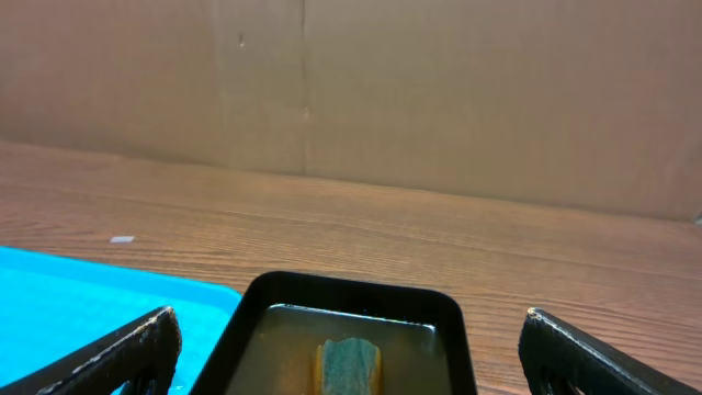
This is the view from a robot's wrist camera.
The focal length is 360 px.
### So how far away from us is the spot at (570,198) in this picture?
approx. 60.2 centimetres

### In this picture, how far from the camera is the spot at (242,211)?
approx. 52.2 centimetres

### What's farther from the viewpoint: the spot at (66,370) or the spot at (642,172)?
the spot at (642,172)

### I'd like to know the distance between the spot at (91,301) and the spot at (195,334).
approx. 11.9 centimetres

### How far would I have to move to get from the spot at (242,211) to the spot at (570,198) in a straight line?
approx. 54.0 centimetres

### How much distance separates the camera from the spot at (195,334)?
approx. 31.1 centimetres

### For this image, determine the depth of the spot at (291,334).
approx. 31.5 centimetres

